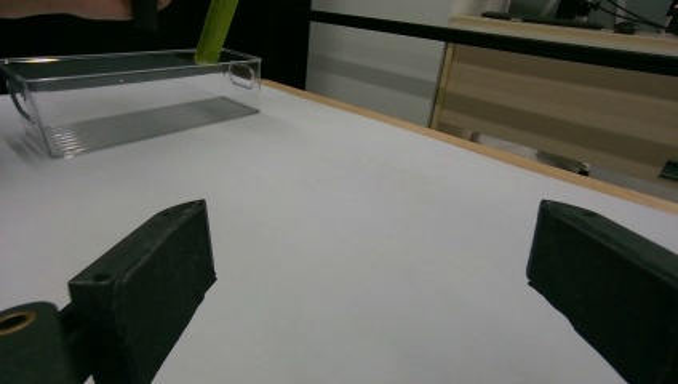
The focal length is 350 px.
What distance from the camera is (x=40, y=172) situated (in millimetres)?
304

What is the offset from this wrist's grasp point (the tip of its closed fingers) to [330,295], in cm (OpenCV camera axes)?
(-1.4, 5.5, 9.6)

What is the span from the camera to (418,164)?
15.24 inches

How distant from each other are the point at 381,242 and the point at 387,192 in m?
0.078

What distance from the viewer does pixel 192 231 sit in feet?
0.265

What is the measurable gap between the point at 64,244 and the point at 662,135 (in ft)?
5.009

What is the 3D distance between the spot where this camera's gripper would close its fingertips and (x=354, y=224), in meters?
0.163

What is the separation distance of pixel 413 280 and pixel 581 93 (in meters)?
1.326

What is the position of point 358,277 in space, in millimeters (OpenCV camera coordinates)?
(13, 55, 224)

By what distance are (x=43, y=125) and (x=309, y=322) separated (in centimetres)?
30.6

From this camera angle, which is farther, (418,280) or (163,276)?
(418,280)

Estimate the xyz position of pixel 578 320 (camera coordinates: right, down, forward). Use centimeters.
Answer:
(5.3, 2.9, 7.7)

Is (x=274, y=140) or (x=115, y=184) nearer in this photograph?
(x=115, y=184)

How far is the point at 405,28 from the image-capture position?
3.842 ft

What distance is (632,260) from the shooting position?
0.210 ft

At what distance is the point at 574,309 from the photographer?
0.253 ft

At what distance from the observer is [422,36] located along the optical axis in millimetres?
1150

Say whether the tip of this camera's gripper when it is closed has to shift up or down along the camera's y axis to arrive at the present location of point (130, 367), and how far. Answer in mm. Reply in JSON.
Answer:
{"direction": "down", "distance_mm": 24}

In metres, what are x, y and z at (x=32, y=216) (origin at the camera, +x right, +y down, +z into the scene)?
(-0.221, 0.018, 0.249)

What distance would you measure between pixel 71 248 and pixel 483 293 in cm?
26.7

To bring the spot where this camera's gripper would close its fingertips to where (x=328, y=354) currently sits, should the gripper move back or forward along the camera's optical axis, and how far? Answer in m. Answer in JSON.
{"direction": "forward", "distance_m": 0.061}

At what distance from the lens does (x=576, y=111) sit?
4.050 ft

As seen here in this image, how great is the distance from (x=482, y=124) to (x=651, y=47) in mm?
561

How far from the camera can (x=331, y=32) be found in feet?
5.617

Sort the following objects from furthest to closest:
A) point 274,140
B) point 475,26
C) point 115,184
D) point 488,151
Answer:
1. point 475,26
2. point 488,151
3. point 274,140
4. point 115,184

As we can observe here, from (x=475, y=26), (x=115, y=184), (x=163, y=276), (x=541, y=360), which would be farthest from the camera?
(x=475, y=26)

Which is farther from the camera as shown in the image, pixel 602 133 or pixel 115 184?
pixel 602 133
